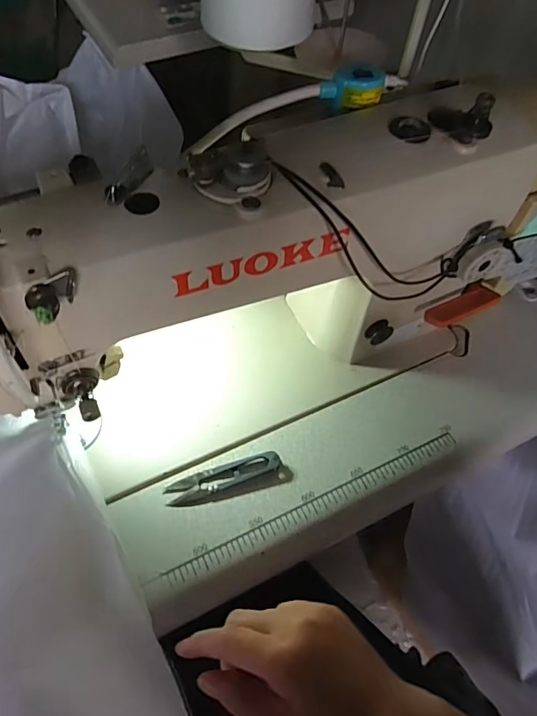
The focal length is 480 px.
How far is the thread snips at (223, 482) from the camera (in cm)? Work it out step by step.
Opposite edges: (169, 504), (282, 462)
Physical span ~ 10.6 cm
Span in pixels = sqrt((282 - 169)**2 + (504 - 462)**2) = 121 px
Depth = focal length * physical span / span in pixels = 480 * 10.6 / 121 = 42.0 cm
